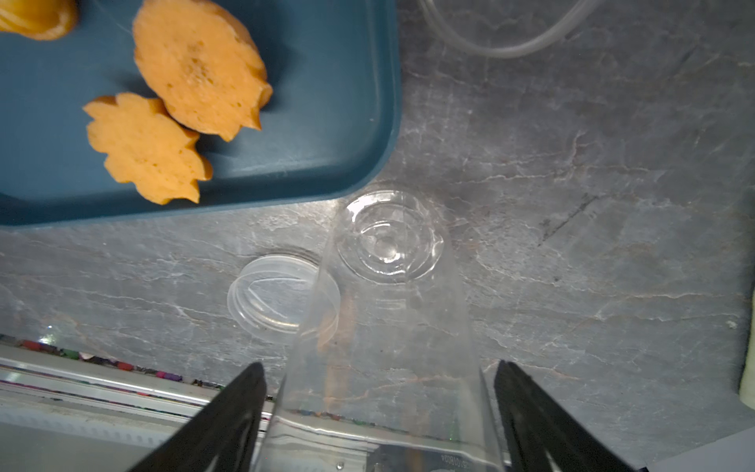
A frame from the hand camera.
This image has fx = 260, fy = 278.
I need to center on the blue tray near x=321, y=148. Shift left or right?
left
I need to center on the lid near x=268, y=294. Shift left or right?
left
Would the jaws have to travel up or down in the wrist-cam image to be aimed directly at the blue tray near x=321, y=148?
up
In this picture, how far from the camera is the lid near x=268, y=294?
171 mm
how much further does the gripper need to advance to be level with the blue tray near x=321, y=148
57 mm
